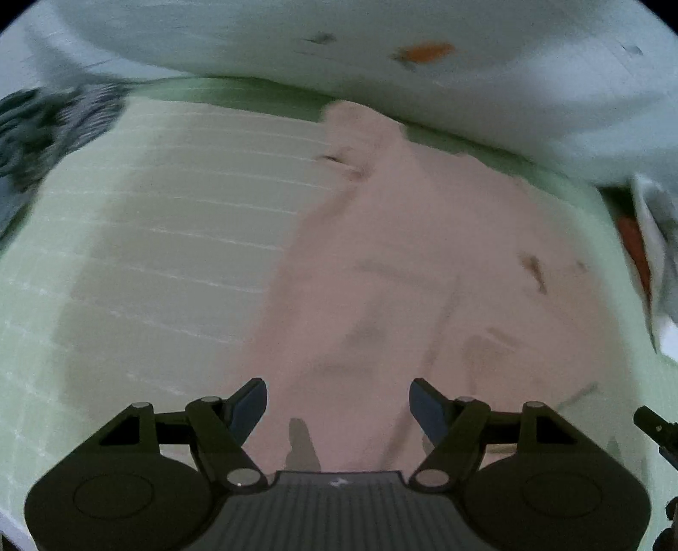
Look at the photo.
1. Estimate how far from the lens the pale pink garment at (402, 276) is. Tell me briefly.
27.1 centimetres.
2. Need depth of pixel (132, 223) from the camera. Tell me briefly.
27.6 centimetres.
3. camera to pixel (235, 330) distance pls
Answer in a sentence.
I'd estimate 23.0 centimetres.
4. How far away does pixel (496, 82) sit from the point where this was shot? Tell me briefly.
Looks like 30.6 centimetres.
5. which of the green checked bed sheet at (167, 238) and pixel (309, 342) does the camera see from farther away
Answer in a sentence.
That would be the green checked bed sheet at (167, 238).
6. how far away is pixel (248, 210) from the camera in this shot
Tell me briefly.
Estimated at 29.9 centimetres.
